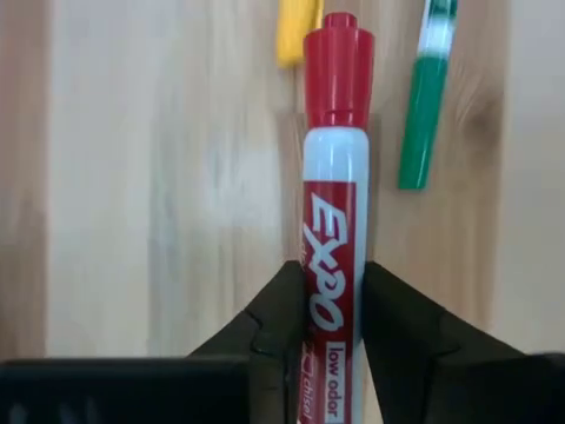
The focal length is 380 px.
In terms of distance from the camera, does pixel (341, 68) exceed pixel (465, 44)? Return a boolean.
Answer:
False
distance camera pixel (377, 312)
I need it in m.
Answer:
0.082 m.
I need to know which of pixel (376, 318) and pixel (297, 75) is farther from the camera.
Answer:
Pixel (297, 75).
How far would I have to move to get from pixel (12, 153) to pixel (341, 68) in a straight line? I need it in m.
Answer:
0.139 m.
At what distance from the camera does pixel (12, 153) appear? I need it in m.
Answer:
0.155 m.
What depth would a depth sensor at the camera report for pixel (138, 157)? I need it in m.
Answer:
0.148 m.
